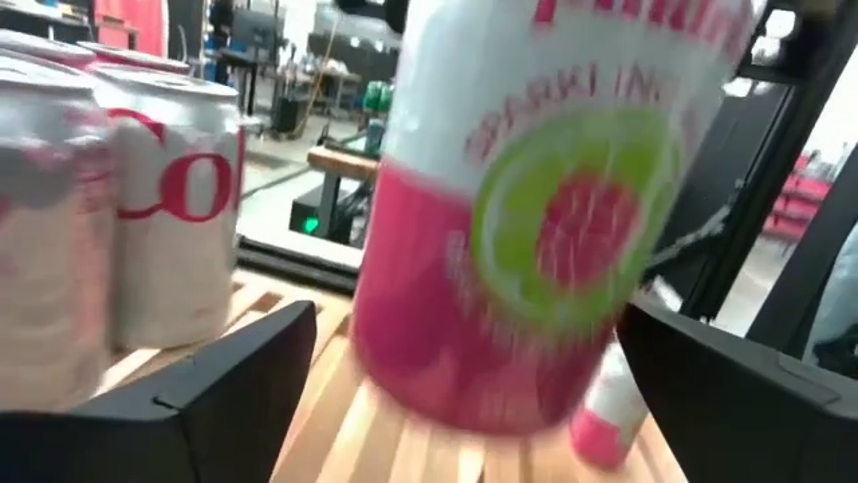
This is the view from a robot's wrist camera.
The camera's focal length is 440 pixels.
<question>Swiping on a touchscreen showing this image from the pink-and-white can near 558,91 straight over to the red-and-silver can near 174,112, would the swipe go left or right?</question>
<answer>left</answer>
<question>If a plate must go to the right of both the red-and-silver can near 174,112 and the pink-and-white can near 558,91 in the image, which one must it go beside, the red-and-silver can near 174,112 or the pink-and-white can near 558,91?</question>
<answer>the pink-and-white can</answer>
<question>If the red-and-silver can near 174,112 and the pink-and-white can near 558,91 swapped places, would the red-and-silver can near 174,112 look smaller to the camera afterward?</question>
<answer>no</answer>
<question>A helper must lay a rope straight from the camera to one object. Which requires the shortest rope, the pink-and-white can near 558,91 or the red-and-white can near 63,51?</question>
<answer>the pink-and-white can</answer>
